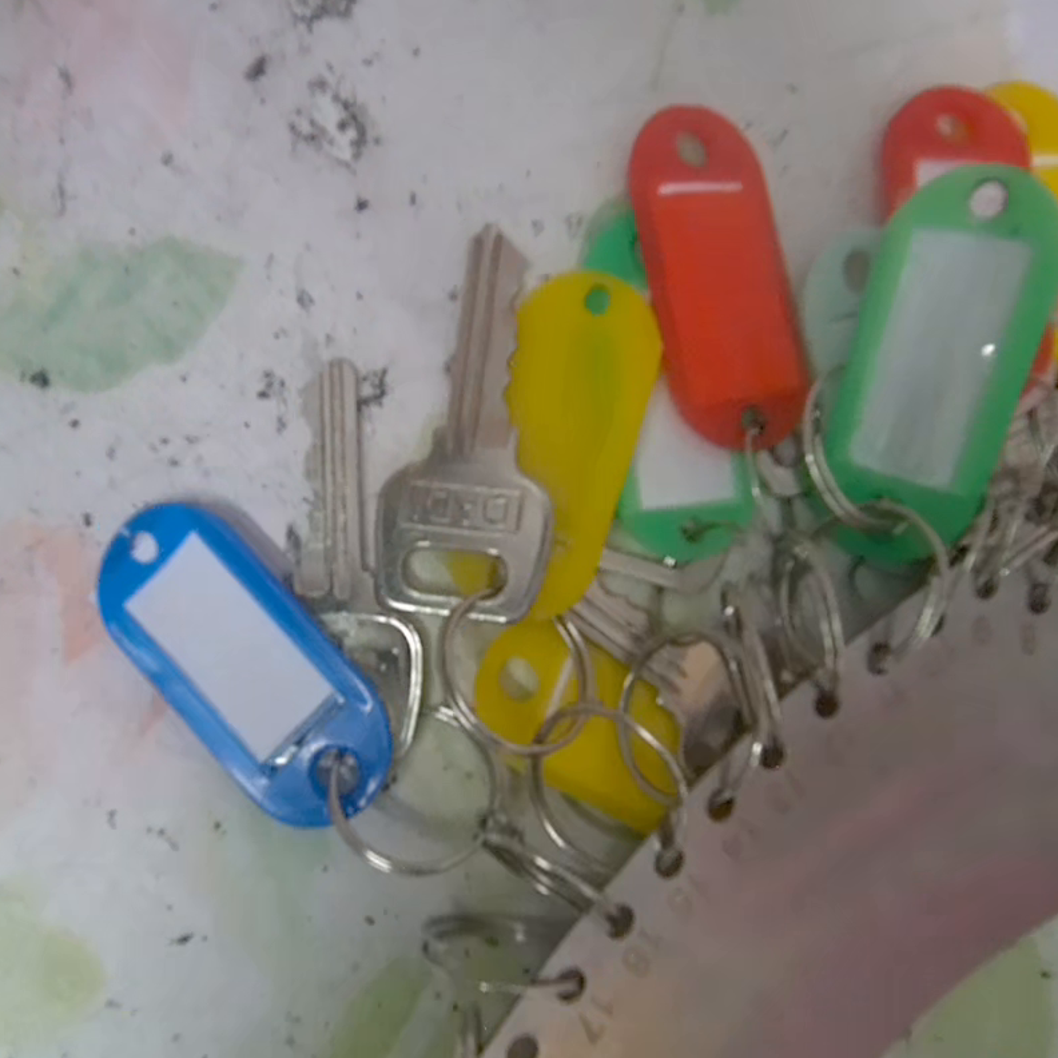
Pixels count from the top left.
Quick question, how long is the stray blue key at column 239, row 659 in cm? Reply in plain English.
I'd put the stray blue key at column 239, row 659 at 4.8 cm.
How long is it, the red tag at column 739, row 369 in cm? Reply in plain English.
I'd put the red tag at column 739, row 369 at 4.5 cm.
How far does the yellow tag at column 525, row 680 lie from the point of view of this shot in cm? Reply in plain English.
Roughly 13.1 cm.
